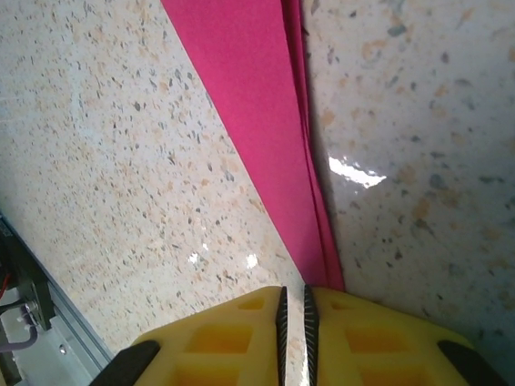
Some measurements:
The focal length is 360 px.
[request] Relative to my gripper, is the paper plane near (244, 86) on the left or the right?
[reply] That's left.
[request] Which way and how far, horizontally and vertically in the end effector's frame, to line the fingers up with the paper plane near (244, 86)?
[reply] The gripper should go 13 millimeters left and 52 millimeters up.
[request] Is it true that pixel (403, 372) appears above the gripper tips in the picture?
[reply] No.
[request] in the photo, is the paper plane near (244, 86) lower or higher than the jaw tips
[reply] The paper plane near (244, 86) is higher in the photo.
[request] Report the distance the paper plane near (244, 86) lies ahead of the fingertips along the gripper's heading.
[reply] 20 millimeters along the approach axis.
